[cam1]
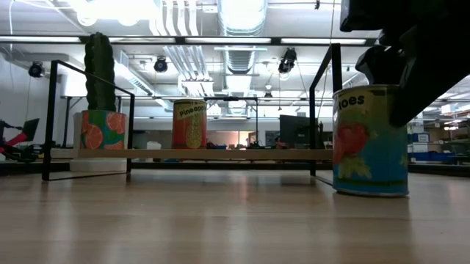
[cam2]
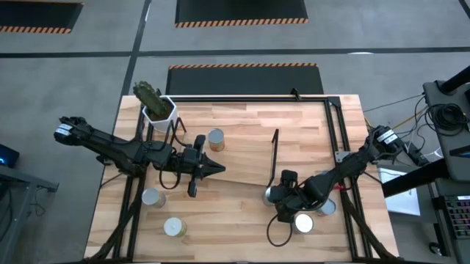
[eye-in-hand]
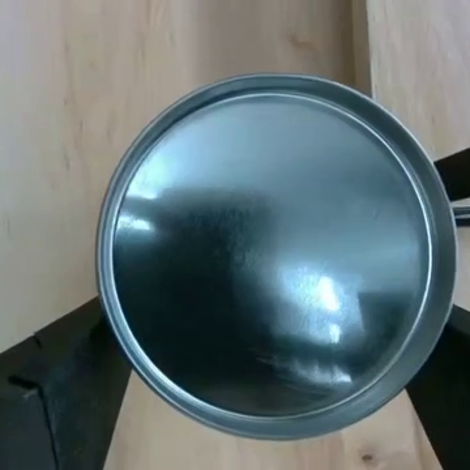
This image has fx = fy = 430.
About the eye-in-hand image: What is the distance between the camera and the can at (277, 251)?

The image puts the can at (277, 251) at a depth of 8.4 centimetres.

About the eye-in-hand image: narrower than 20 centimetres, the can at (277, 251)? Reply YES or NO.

YES

